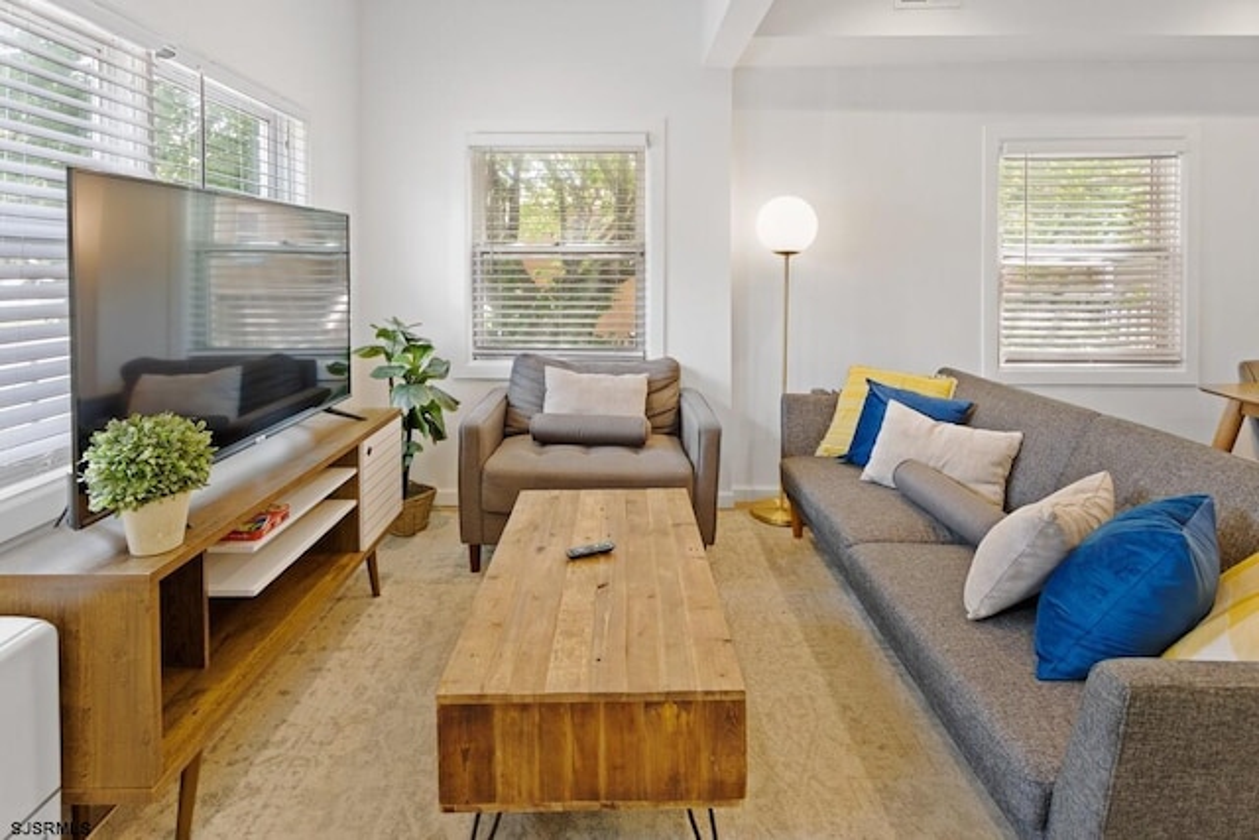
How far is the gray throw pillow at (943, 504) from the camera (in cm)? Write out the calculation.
Edge pixels: (896, 468), (990, 530)
Actual size across the line of sight ≈ 36.9 cm
Size in the image = sqrt((990 - 896)^2 + (530 - 468)^2) = 113 px
Focal length ≈ 820 px
Distance = focal length * actual size / size in the image = 820 * 36.9 / 113 = 267.8 cm
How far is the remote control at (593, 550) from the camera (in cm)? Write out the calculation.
Edge pixels: (566, 555), (615, 545)
Actual size across the line of sight ≈ 13.9 cm
Size in the image = sqrt((615 - 566)^2 + (555 - 545)^2) = 50 px
Distance = focal length * actual size / size in the image = 820 * 13.9 / 50 = 228.0 cm
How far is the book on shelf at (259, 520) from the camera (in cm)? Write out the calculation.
Edge pixels: (225, 543), (287, 504)
Actual size across the line of sight ≈ 20.5 cm
Size in the image = sqrt((287 - 225)^2 + (543 - 504)^2) = 73 px
Distance = focal length * actual size / size in the image = 820 * 20.5 / 73 = 230.3 cm
